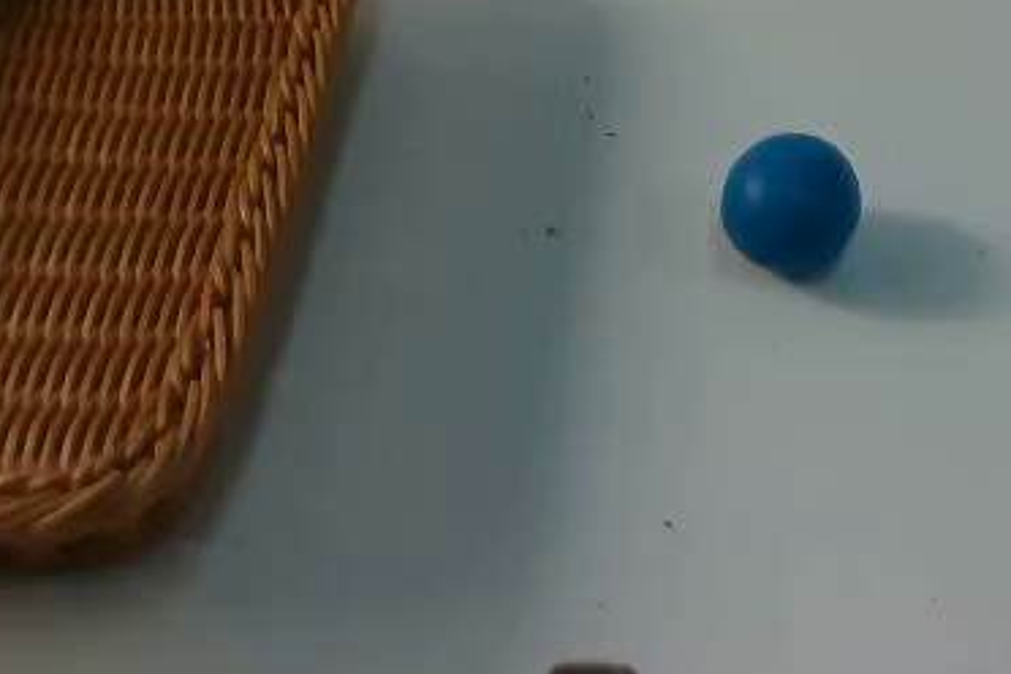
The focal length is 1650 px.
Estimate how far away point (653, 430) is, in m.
0.483
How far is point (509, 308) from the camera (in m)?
0.515
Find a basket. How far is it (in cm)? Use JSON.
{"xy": [55, 158], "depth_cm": 54.5}
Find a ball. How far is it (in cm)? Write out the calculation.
Pixel: (794, 202)
Opposite edges: (730, 172), (854, 234)
Size in the image = √((854 - 730)² + (234 - 172)²) = 139 px
Physical size ≈ 4.3 cm
Depth = focal length · physical size / size in the image = 1650 · 4.3 / 139 = 51.0 cm
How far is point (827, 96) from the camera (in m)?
0.580
